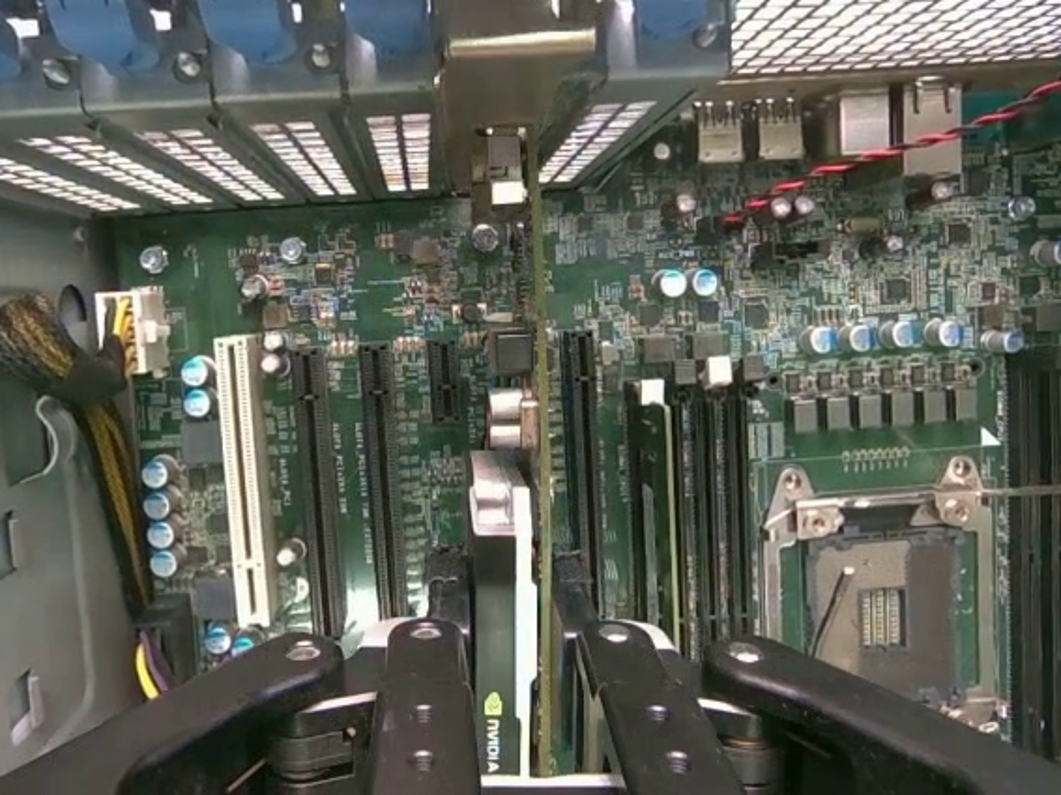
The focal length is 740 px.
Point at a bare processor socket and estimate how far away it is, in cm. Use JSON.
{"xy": [882, 599], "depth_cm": 23.6}
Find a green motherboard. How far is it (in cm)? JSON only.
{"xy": [348, 272], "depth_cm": 22.5}
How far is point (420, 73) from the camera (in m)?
0.116
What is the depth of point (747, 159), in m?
0.214
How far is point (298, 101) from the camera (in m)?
0.118
